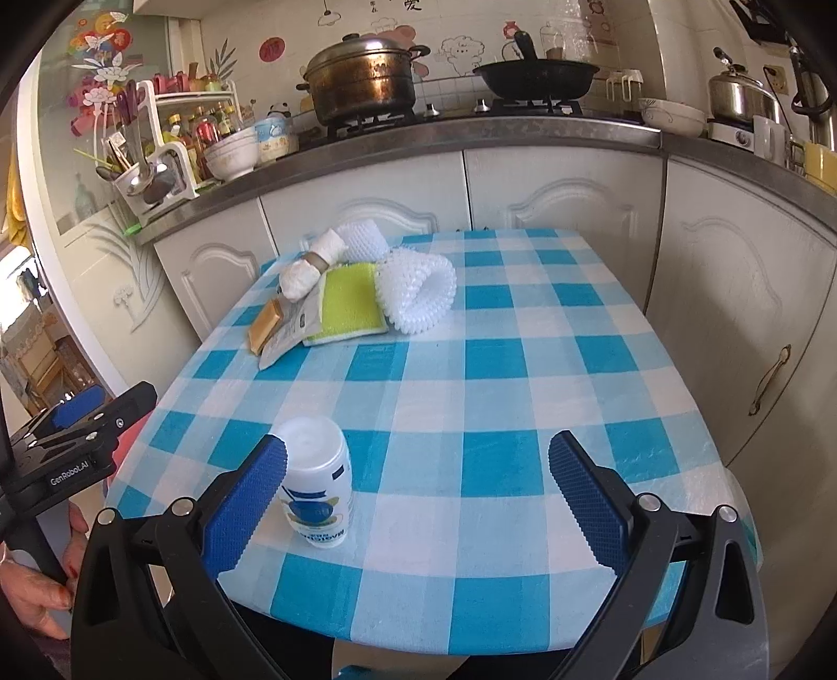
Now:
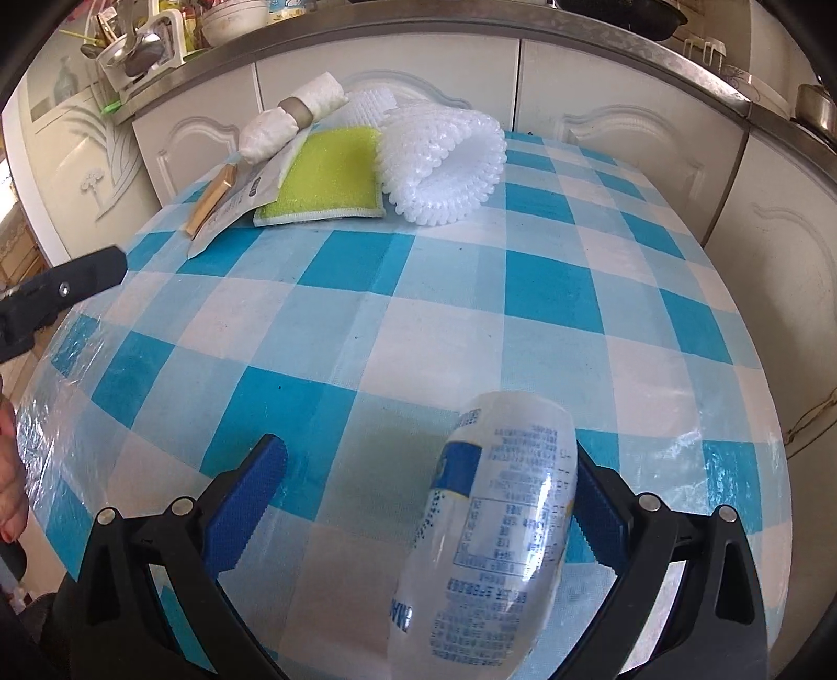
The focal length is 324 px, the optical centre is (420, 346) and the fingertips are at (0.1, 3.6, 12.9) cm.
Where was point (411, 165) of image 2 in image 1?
[399, 301]
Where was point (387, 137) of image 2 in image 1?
[381, 281]
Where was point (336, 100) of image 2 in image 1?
[341, 251]
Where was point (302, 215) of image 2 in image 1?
[336, 336]
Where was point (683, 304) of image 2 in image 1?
[595, 341]
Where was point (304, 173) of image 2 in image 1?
[332, 307]
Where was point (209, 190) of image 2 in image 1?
[260, 319]
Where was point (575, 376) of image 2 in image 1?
[508, 405]
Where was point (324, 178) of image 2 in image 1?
[345, 310]
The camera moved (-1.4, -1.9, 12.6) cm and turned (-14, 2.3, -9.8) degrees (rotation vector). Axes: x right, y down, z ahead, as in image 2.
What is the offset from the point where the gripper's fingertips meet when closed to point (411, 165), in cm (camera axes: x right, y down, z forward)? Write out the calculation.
In image 1: (399, 301)
Lens distortion: too large to triangulate
Estimated depth ≈ 16.3 cm
Right of the camera ≈ -0.5 cm
Down from the camera ≈ -10.3 cm
Offset = (right, down, depth) − fingertips = (-0.5, -10.3, 16.3) − (0.1, 3.6, 12.9) = (-0.6, -13.9, 3.4) cm
Between the fingers? no
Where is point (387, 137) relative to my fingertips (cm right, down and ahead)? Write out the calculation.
In image 1: (381, 281)
Lens distortion: too large to triangulate
Estimated depth ≈ 17.3 cm
Right of the camera ≈ -2.1 cm
Down from the camera ≈ -13.3 cm
Offset = (right, down, depth) − fingertips = (-2.1, -13.3, 17.3) − (0.1, 3.6, 12.9) = (-2.2, -16.9, 4.4) cm
Between the fingers? no
